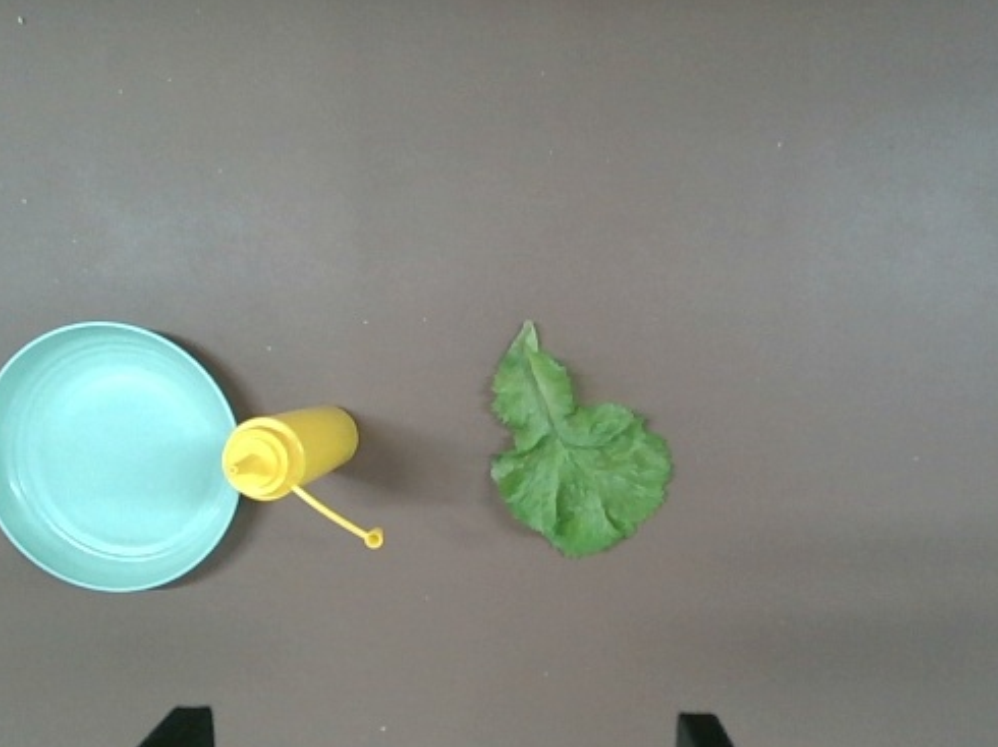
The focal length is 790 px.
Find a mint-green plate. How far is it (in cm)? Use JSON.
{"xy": [102, 458], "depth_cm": 58.9}
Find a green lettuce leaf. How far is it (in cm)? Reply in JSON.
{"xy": [575, 463], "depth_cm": 57.1}
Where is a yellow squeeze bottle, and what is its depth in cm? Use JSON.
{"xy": [298, 454], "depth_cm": 44.6}
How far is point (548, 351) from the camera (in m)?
0.570
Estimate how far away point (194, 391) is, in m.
0.575
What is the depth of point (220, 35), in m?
0.554
